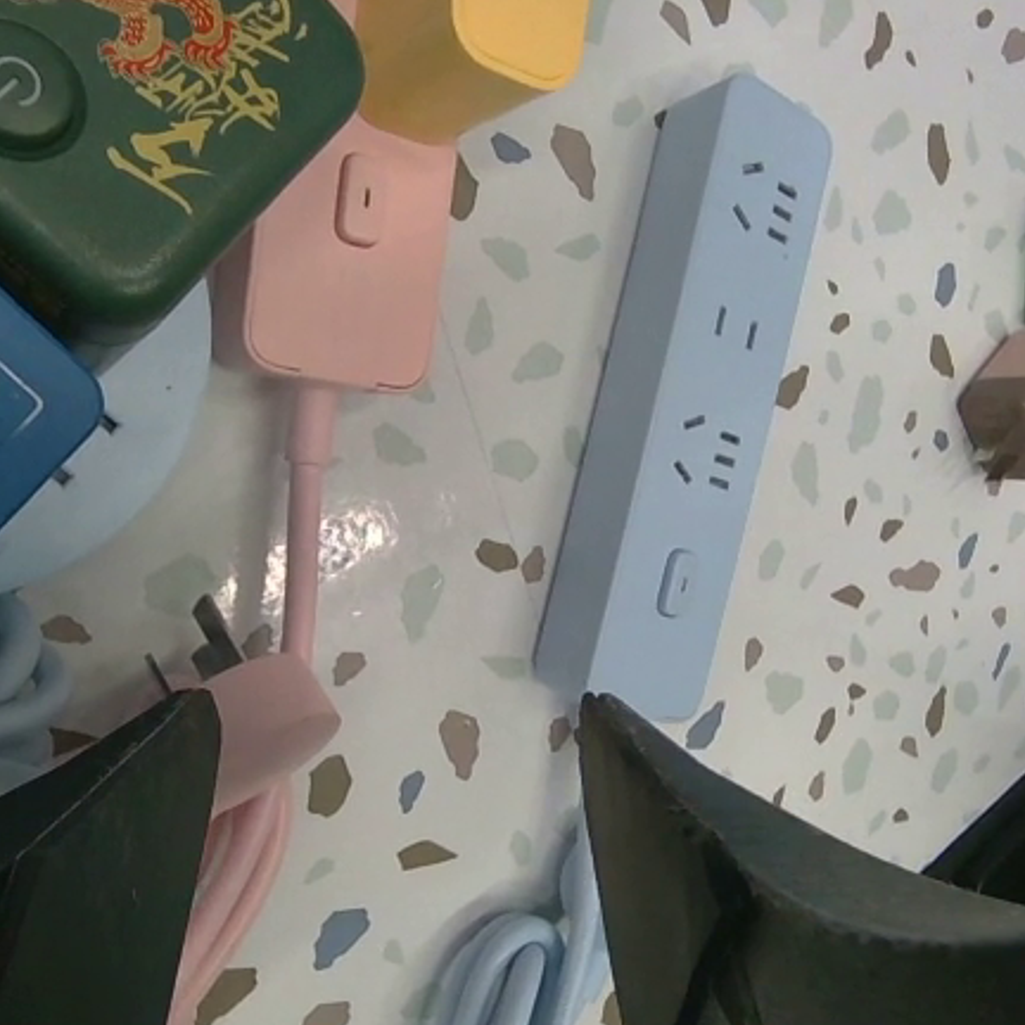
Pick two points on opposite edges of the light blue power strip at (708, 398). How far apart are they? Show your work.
Real size ≈ 4.9 cm
Edge pixels: (604, 374), (773, 414)
Size in pixels = √((773 - 604)² + (414 - 374)²) = 174 px
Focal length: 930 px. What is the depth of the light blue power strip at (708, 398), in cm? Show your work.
Depth = focal length · real size / size in pixels = 930 · 4.9 / 174 = 26.2 cm
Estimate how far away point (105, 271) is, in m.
0.110
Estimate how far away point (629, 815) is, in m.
0.110
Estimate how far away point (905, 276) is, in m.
0.325
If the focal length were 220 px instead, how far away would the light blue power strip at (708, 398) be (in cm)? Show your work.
Depth = focal length · real size / size in pixels = 220 · 4.9 / 174 = 6.2 cm
